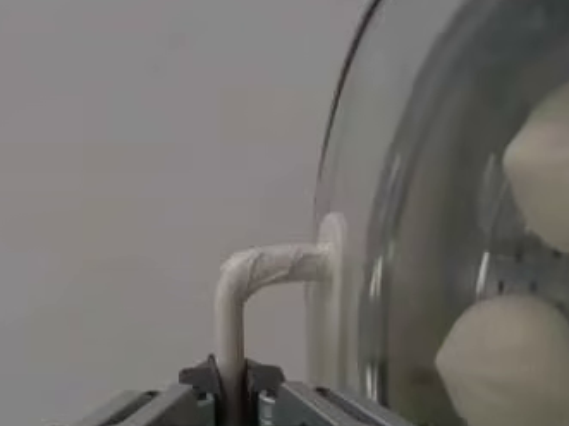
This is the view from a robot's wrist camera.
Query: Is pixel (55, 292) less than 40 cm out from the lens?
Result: no
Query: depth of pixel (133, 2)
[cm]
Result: about 53 cm
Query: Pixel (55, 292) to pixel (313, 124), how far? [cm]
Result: about 29 cm
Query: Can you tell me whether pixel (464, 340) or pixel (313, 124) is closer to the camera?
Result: pixel (464, 340)
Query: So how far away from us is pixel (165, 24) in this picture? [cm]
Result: about 53 cm
